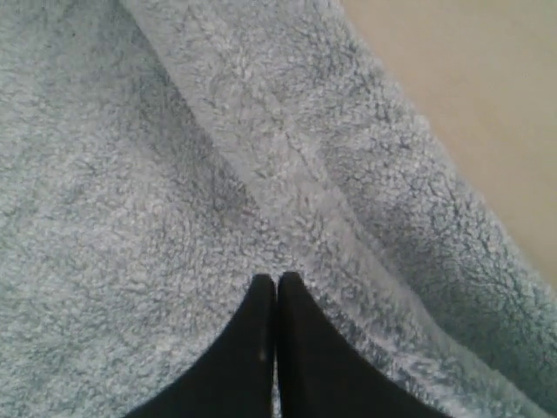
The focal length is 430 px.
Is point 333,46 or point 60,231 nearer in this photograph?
point 333,46

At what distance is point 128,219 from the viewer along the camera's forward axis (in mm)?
155

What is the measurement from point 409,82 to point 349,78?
0.061 ft

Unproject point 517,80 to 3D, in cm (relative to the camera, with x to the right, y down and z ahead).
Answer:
(7.0, -3.3, 12.7)

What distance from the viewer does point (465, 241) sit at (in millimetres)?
122

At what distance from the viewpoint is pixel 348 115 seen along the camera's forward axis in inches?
5.29

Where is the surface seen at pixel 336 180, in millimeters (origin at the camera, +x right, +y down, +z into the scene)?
(19, -4, 135)

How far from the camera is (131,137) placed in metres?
0.157

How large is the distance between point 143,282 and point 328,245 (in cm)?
6.9

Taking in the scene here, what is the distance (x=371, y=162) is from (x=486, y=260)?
0.139 feet

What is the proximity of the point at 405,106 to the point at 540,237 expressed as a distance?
5.3 centimetres

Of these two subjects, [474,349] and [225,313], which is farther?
[225,313]

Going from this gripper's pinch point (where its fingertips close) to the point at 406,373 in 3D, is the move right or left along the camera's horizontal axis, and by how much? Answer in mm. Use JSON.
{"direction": "right", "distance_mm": 37}

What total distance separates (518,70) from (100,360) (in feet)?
0.545

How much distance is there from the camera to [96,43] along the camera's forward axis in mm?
164

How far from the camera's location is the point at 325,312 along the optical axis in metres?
0.133

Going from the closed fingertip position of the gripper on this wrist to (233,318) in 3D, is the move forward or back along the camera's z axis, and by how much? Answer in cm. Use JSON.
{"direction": "back", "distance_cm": 2.9}

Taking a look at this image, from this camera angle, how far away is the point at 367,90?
133mm

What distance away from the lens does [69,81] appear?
166mm

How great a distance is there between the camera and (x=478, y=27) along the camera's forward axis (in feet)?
0.429

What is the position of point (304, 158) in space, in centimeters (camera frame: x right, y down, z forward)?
(0.9, -1.0, 13.6)

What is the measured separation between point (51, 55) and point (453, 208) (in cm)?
15.7

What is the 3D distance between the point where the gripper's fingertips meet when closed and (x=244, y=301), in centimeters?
2.4

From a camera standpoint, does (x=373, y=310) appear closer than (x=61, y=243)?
Yes

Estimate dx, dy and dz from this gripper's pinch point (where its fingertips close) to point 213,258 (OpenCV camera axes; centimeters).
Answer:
(-2.1, -0.9, 2.6)
